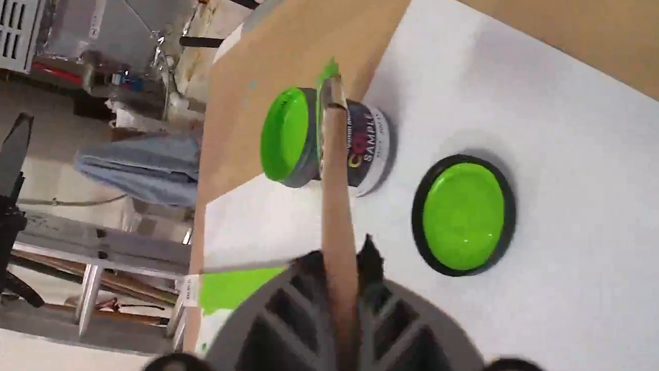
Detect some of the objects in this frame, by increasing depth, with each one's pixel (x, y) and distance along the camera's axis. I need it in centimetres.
green paint can: [463, 215]; 29.2 cm
green paint can: [288, 153]; 36.6 cm
blue cloth: [161, 169]; 142.3 cm

